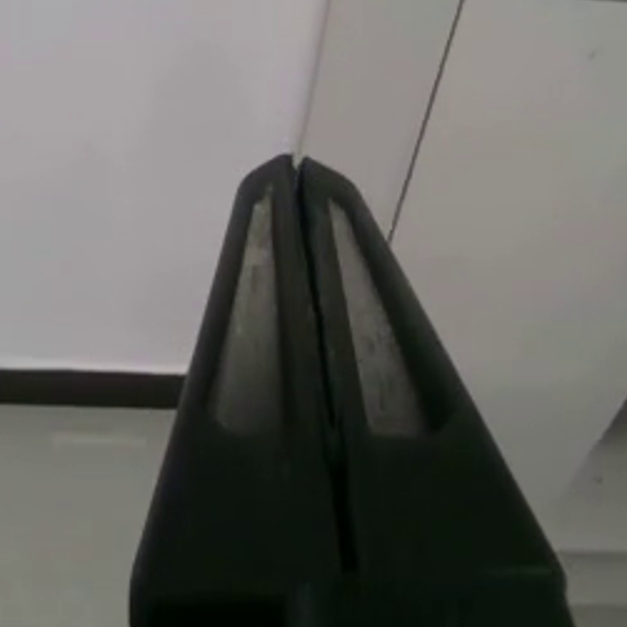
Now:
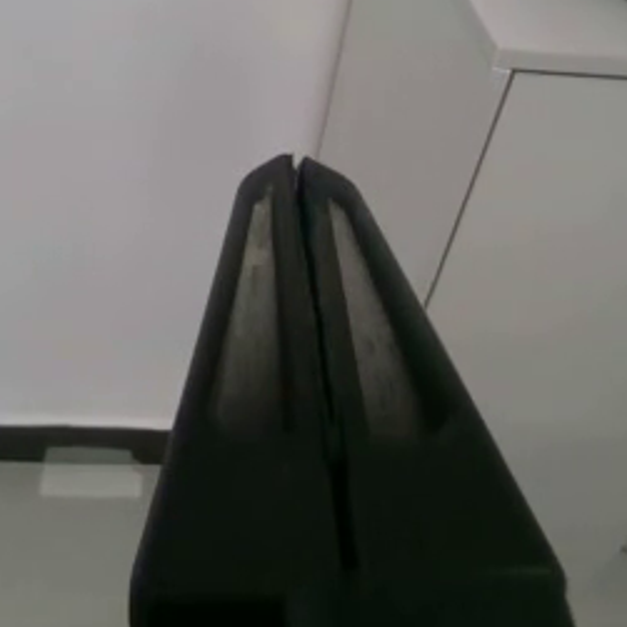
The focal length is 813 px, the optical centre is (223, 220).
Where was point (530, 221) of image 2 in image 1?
[487, 126]
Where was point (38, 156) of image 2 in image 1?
[54, 103]
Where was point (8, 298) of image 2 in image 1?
[24, 242]
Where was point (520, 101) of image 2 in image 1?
[474, 16]
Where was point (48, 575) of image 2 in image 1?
[59, 506]
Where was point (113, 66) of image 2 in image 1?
[123, 18]
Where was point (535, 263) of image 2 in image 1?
[494, 166]
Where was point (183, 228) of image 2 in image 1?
[186, 174]
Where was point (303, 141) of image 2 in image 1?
[296, 90]
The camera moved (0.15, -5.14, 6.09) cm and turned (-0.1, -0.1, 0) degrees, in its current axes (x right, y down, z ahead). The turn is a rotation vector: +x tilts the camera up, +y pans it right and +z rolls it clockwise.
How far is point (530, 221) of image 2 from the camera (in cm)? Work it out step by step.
In image 1: (487, 126)
Lens distortion: small
Without the rotation = (487, 126) rotated by (0.1, 0.1, 0) degrees = (489, 125)
Disparity in y = 125 - 221 = -96 px
Pixels from centre = 125 - 220 = -95 px
Depth = (focal length * move down - pixels from centre * move ahead) / disparity = (813 * (-5.14) - (-95) * 6.09) / (-96) = (-4178.82 - (-578.55)) / (-96) = -3600.27 / (-96) = 37.5 cm
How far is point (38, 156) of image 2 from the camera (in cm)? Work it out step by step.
In image 1: (54, 103)
Lens distortion: small
Without the rotation = (54, 103) rotated by (0.1, 0.1, 0) degrees = (55, 102)
Disparity in y = 102 - 156 = -54 px
Pixels from centre = 102 - 220 = -118 px
Depth = (focal length * move down - pixels from centre * move ahead) / disparity = (813 * (-5.14) - (-118) * 6.09) / (-54) = (-4178.82 - (-718.62)) / (-54) = -3460.2 / (-54) = 64.1 cm
